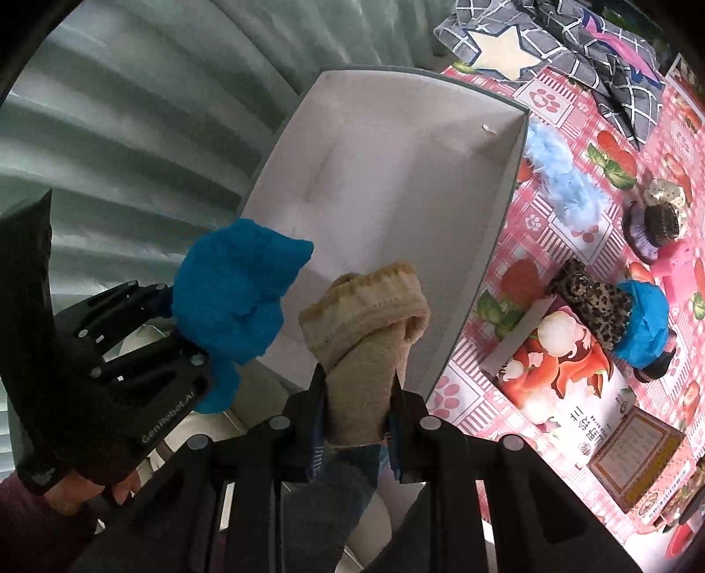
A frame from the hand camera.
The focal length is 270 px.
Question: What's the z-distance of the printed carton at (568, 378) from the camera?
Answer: 16.2 cm

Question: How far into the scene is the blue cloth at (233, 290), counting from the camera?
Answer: 11.5 cm

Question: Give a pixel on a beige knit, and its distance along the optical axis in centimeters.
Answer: (366, 335), 10.0 cm

